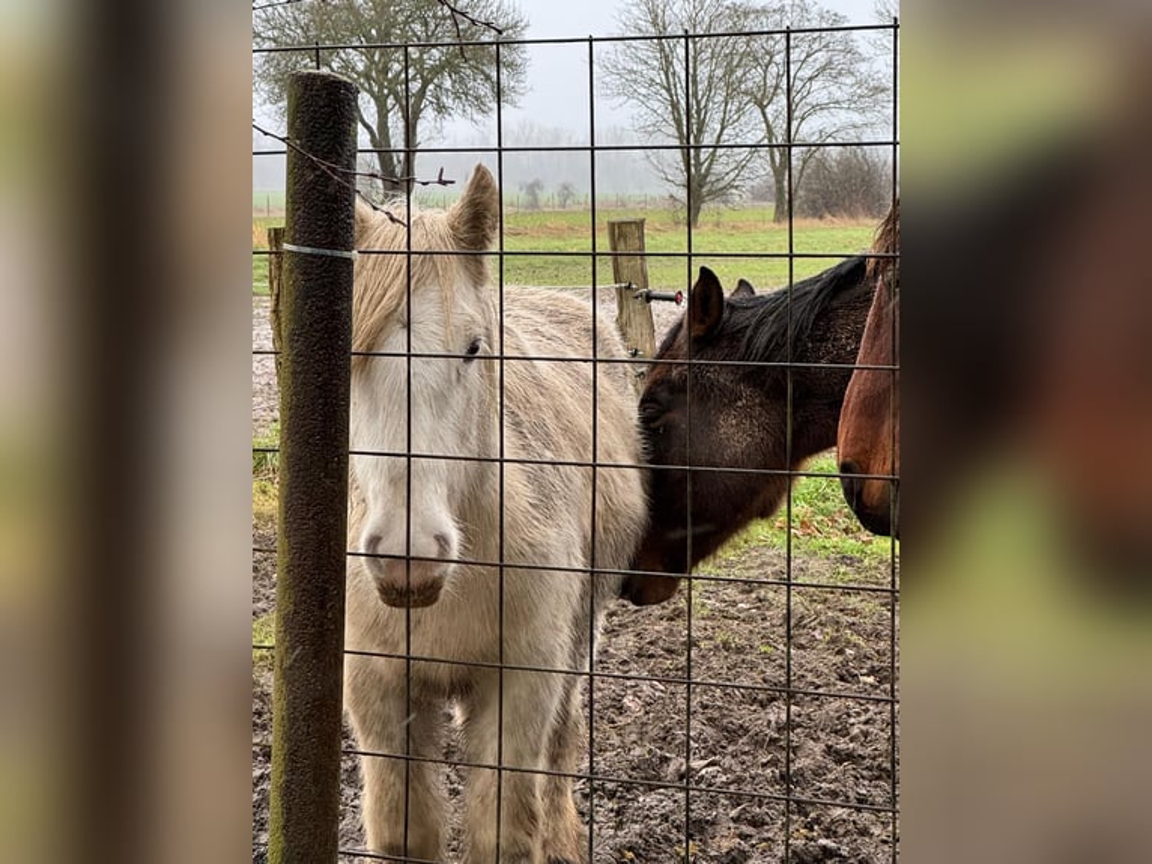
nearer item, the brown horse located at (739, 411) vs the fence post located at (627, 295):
brown horse
